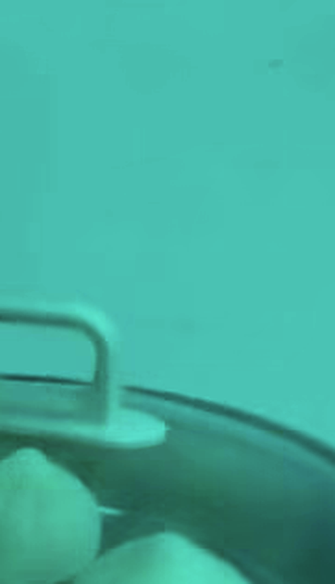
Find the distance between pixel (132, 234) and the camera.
around 49.1cm
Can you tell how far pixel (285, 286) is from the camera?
around 48.9cm
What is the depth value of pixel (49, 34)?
around 48.1cm
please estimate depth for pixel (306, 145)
around 47.6cm
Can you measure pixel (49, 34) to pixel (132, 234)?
around 17.8cm
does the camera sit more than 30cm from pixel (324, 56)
yep
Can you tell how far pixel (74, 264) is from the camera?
around 49.6cm
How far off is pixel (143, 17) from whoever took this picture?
around 47.7cm
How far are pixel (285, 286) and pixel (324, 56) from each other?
around 18.1cm
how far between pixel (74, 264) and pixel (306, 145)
around 20.5cm
